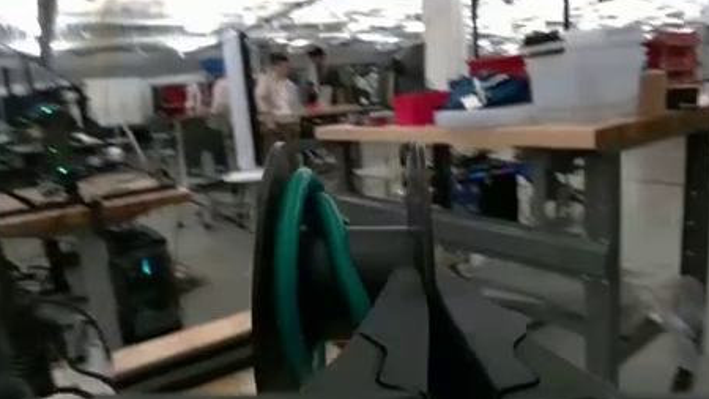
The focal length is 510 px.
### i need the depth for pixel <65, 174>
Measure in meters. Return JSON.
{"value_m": 2.38}

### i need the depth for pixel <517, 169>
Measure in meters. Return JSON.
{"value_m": 3.57}

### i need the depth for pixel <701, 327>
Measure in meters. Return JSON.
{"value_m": 1.59}

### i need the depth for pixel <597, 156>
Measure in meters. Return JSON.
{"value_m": 1.20}

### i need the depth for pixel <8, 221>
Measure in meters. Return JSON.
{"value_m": 1.92}

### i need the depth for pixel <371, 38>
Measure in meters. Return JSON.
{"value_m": 5.47}

